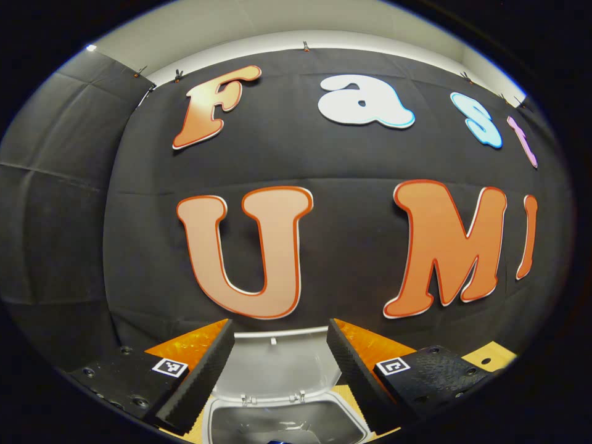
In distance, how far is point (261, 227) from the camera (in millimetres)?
386

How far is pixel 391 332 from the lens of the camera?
35.0 centimetres

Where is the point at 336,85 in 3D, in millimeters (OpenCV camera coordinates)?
(124, -426, 414)

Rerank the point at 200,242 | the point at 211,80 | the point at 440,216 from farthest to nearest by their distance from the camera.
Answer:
the point at 211,80
the point at 200,242
the point at 440,216

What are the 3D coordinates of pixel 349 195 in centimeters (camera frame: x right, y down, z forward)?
(10.5, -5.7, 37.0)

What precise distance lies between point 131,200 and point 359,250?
63.6 centimetres

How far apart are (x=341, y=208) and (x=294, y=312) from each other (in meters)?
0.259

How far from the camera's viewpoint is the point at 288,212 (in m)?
0.378

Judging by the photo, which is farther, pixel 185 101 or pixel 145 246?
pixel 185 101

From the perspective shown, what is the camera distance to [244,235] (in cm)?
40.6

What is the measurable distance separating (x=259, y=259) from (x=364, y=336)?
0.315 meters

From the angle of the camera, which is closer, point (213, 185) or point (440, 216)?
point (440, 216)

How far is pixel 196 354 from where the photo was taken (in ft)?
0.255

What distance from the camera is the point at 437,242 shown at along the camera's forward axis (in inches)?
13.21

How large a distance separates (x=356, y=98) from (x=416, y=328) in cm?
65.6

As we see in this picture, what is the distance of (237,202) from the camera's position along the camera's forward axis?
0.413 m

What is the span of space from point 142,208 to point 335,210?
52.2cm

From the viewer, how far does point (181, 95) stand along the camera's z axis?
51.9 centimetres

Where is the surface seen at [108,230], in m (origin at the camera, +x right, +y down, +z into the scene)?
(-0.596, 0.032, 0.416)

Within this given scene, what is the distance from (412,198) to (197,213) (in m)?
0.475

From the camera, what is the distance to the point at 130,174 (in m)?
0.453

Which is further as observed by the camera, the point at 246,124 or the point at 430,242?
the point at 246,124

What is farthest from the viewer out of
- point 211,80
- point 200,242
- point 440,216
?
point 211,80
